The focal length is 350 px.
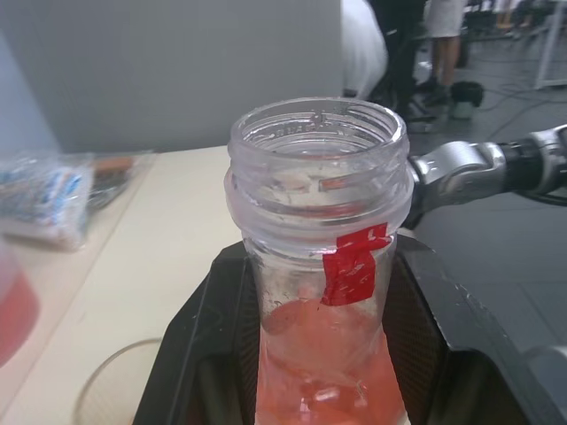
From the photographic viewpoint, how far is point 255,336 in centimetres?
7.4

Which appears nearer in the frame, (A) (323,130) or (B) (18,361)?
(A) (323,130)

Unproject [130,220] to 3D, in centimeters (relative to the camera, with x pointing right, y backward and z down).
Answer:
(-22.2, -49.9, 1.4)

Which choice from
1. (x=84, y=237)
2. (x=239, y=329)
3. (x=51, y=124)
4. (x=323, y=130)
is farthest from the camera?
(x=51, y=124)

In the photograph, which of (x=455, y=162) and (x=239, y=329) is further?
(x=455, y=162)

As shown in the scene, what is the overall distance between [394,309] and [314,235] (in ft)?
0.090

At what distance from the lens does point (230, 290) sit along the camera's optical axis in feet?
0.221

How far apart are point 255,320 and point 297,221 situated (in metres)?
0.028

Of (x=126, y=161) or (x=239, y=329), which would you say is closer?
(x=239, y=329)

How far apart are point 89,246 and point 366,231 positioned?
48.0 cm

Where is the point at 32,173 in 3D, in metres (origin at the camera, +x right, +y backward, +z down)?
(-0.344, -0.469, -0.051)

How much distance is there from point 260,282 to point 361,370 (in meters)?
0.035

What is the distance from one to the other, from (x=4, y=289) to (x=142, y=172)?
1.092 ft

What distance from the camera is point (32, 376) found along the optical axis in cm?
30.5

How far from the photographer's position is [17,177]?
0.471 meters

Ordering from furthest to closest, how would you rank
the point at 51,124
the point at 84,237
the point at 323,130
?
the point at 51,124 → the point at 84,237 → the point at 323,130

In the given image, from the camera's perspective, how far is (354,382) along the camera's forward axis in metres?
0.085

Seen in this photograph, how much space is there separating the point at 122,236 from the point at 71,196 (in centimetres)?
8.1

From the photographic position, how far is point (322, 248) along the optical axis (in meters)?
0.064

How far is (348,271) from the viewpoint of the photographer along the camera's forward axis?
2.63 inches

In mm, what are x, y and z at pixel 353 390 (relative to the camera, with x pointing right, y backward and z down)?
(17, -86, 45)

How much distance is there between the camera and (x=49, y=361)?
316 millimetres

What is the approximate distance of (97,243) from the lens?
45.9cm
